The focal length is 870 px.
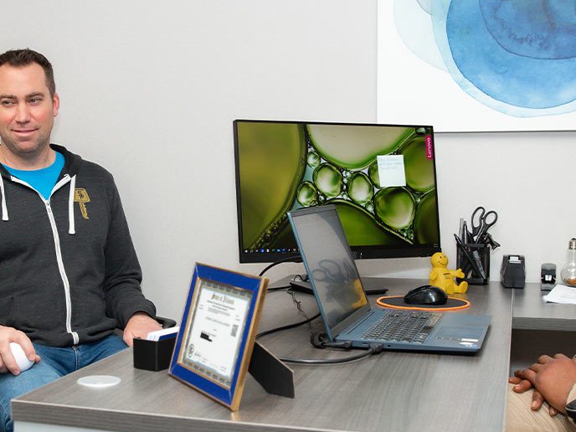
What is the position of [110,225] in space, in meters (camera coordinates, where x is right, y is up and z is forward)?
(-0.54, -0.03, 2.61)

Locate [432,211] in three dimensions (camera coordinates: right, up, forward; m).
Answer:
(0.41, 0.01, 2.52)

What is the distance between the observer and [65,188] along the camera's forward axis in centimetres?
250

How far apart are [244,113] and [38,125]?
0.68 m

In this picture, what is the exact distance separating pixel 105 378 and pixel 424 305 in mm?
938

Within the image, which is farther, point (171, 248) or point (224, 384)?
point (171, 248)

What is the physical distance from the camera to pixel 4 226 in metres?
2.36

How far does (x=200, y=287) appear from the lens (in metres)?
1.41

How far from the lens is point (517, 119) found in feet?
8.57

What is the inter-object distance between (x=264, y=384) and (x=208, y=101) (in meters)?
1.59

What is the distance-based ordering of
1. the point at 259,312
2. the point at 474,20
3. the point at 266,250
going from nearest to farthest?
the point at 259,312 < the point at 266,250 < the point at 474,20

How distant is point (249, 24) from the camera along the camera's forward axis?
276cm

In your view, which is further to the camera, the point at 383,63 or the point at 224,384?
the point at 383,63

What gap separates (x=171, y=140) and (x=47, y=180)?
490 mm

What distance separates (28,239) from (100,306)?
29cm

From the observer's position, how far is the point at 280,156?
7.03ft

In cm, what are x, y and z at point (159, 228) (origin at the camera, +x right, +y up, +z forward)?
(-43, -4, 285)

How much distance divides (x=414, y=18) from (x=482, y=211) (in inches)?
24.1

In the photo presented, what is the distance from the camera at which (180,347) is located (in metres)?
1.43

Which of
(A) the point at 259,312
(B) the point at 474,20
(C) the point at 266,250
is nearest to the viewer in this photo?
(A) the point at 259,312

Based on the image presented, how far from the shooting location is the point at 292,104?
2735 mm

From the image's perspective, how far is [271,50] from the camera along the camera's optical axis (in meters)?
2.74
